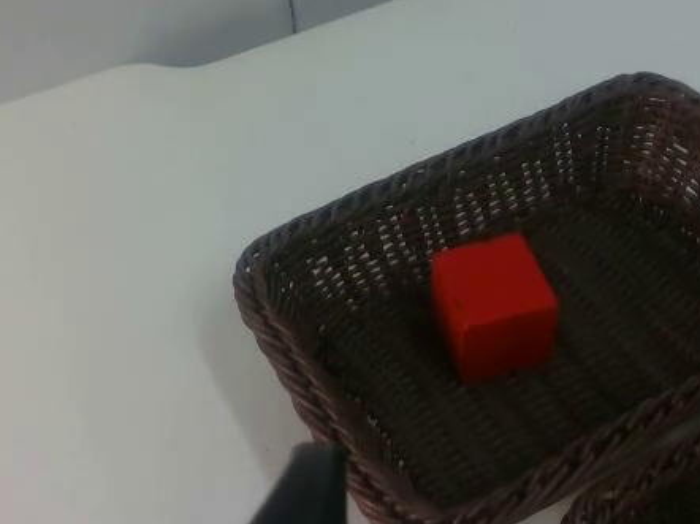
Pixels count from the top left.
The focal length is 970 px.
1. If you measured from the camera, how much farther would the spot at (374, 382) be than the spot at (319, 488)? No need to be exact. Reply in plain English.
Roughly 387 mm.
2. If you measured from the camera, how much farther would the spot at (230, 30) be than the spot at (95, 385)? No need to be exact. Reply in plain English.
Roughly 193 mm.
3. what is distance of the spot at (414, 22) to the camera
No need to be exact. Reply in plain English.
Roughly 720 mm from the viewpoint.
